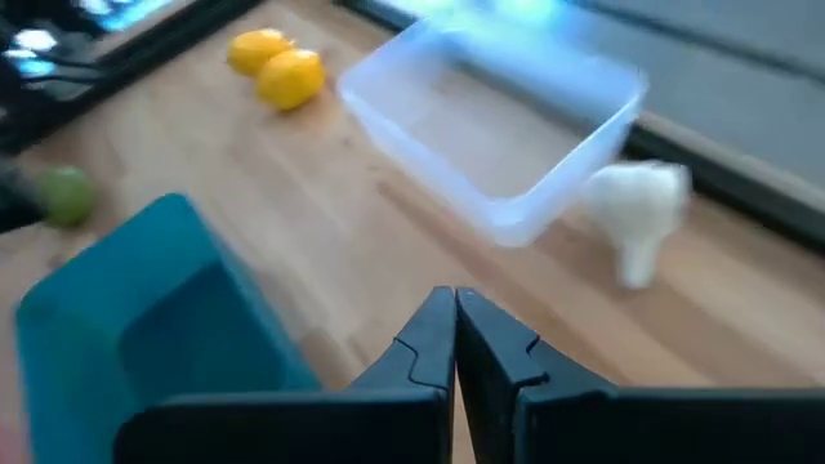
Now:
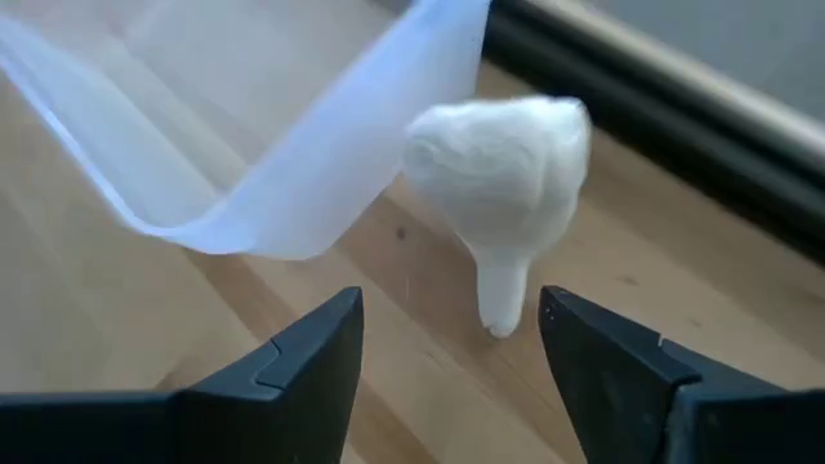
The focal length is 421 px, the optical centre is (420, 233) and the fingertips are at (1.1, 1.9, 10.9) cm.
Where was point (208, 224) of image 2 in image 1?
[513, 204]
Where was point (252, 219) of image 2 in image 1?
[528, 206]
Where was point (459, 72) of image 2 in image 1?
[609, 152]
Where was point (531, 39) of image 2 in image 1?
[642, 137]
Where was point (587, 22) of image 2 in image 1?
[686, 136]
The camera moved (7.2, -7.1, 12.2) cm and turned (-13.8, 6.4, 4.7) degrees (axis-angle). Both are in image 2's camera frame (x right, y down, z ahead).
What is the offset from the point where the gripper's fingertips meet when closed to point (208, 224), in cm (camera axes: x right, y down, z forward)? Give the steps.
Same point in image 1: (513, 204)
Lens distortion: small
With the camera's turn undone = (513, 204) rotated by (13.8, -6.4, -4.7) degrees = (461, 94)
Shift in x = 461 - 208 = 253 px
Pixels from centre = 461 - 420 = 41 px
Depth = (focal length * move right - pixels from centre * move ahead) / shift = (421 * 7.2 - 41 * 12.2) / 253 = (3031.2 - 500.2) / 253 = 2531 / 253 = 10.0 cm
Right of the camera = (x - centre x) * depth / focal length = (208 - 420) * 10.0 / 421 = -5.0 cm
Down from the camera = (y - centre y) * depth / focal length = (224 - 233) * 10.0 / 421 = -0.2 cm
Offset = (right, down, depth) - fingertips = (-5.0, -0.2, 10.0) - (1.1, 1.9, 10.9) = (-6.1, -2.1, -0.9) cm
If I closed now, would that point be between the fingertips? no
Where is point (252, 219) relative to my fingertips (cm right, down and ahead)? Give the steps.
Same point in image 1: (528, 206)
Lens distortion: small
With the camera's turn undone = (528, 206) rotated by (13.8, -6.4, -4.7) degrees = (476, 95)
Shift in x = 476 - 252 = 224 px
Pixels from centre = 476 - 420 = 56 px
Depth = (focal length * move right - pixels from centre * move ahead) / shift = (421 * 7.2 - 56 * 12.2) / 224 = (3031.2 - 683.2) / 224 = 2348 / 224 = 10.5 cm
Right of the camera = (x - centre x) * depth / focal length = (252 - 420) * 10.5 / 421 = -4.2 cm
Down from the camera = (y - centre y) * depth / focal length = (219 - 233) * 10.5 / 421 = -0.3 cm
Offset = (right, down, depth) - fingertips = (-4.2, -0.3, 10.5) - (1.1, 1.9, 10.9) = (-5.3, -2.2, -0.4) cm
If I closed now, would that point be between the fingertips? no
